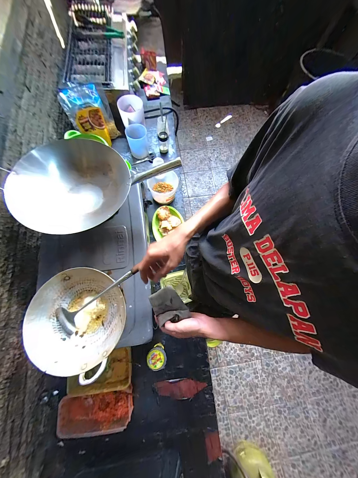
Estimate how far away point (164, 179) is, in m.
0.764
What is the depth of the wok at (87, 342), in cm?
50.8
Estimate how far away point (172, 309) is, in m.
0.434
